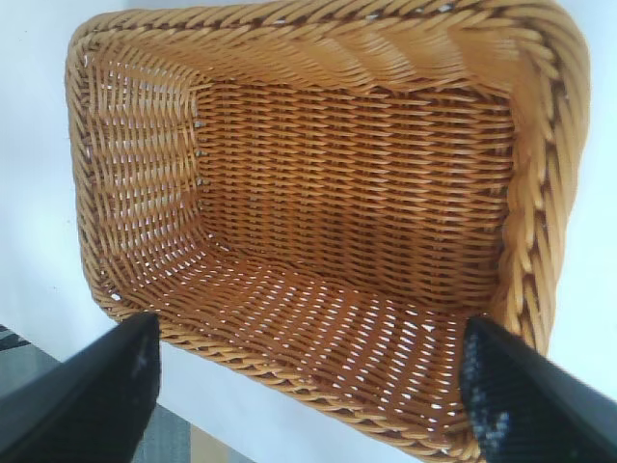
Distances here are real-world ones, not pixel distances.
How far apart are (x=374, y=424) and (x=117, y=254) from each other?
19.3 centimetres

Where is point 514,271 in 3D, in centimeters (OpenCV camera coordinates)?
(7.0, 1.8, 17.2)

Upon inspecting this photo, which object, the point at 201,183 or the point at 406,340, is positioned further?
the point at 201,183

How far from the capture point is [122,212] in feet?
1.029

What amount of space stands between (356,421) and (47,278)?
0.396 m

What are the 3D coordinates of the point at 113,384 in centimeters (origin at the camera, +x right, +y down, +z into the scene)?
(-3.8, 3.1, 9.5)

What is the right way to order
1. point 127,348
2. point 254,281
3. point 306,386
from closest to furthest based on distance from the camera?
point 127,348 < point 306,386 < point 254,281

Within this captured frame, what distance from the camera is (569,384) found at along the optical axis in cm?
8.9

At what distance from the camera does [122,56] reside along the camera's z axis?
0.277m

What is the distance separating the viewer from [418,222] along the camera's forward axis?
267 mm

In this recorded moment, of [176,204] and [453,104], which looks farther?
[176,204]

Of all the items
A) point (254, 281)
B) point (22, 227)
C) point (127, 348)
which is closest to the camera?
point (127, 348)

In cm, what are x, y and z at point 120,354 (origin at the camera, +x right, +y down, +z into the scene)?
(-3.8, 2.6, 9.8)

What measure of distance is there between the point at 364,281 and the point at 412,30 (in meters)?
0.163

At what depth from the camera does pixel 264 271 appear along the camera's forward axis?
32.7 cm

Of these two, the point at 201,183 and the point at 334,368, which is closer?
the point at 334,368

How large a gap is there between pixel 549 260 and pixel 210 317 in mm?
192

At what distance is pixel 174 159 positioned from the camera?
0.331m

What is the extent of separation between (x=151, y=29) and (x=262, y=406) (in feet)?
0.911

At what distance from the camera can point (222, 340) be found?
0.275m

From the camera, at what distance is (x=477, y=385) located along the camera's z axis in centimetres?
11.2

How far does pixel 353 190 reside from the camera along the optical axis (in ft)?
0.936

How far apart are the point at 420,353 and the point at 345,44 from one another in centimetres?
15.4
